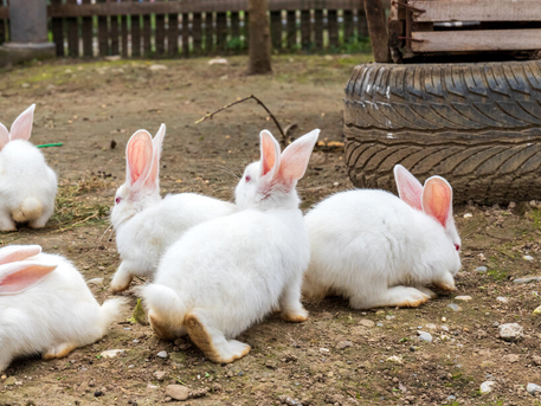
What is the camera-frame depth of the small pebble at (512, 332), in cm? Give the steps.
Edges: (498, 331), (523, 331)
Real size across the line of sight ≈ 10.6 cm
Apparent size = 523 - 498 = 25 px
Focal length ≈ 820 px
Depth = focal length × real size / apparent size = 820 × 10.6 / 25 = 347.7 cm
